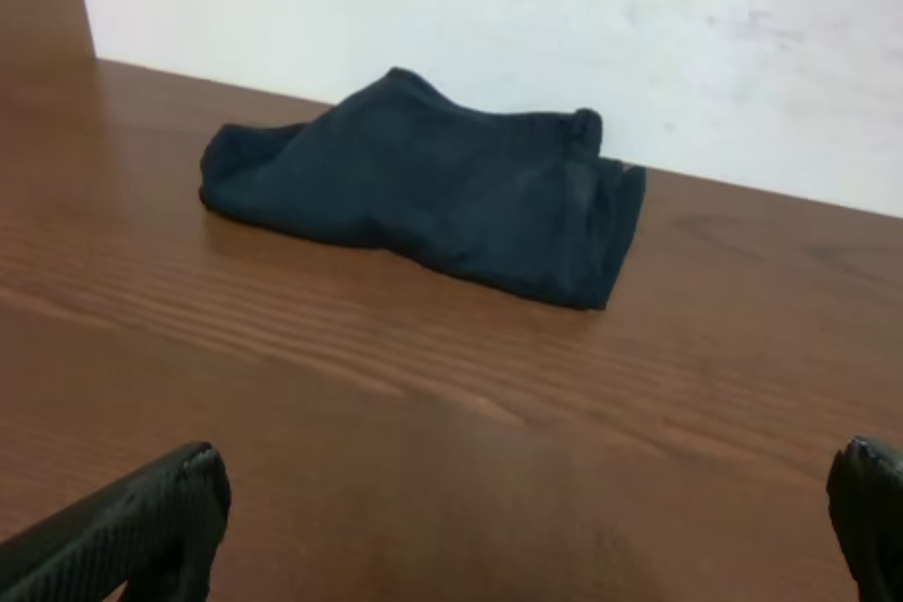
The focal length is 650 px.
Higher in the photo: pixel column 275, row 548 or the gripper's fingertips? The gripper's fingertips.
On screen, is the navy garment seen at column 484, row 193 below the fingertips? No.
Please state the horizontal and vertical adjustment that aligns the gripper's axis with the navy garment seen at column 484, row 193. Left: 3.2 centimeters / down: 9.0 centimeters.
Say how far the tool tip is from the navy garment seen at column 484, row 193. Roughly 35.7 centimeters.
